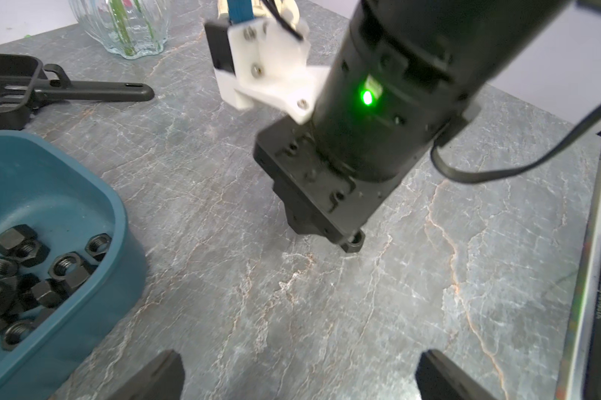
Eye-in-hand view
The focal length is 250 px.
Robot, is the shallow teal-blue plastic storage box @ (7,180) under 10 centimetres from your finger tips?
no

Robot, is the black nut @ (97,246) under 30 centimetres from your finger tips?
yes

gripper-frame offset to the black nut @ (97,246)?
16.1 centimetres left, then 2.2 centimetres down, then 11.1 centimetres forward

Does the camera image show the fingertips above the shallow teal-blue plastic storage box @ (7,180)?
no

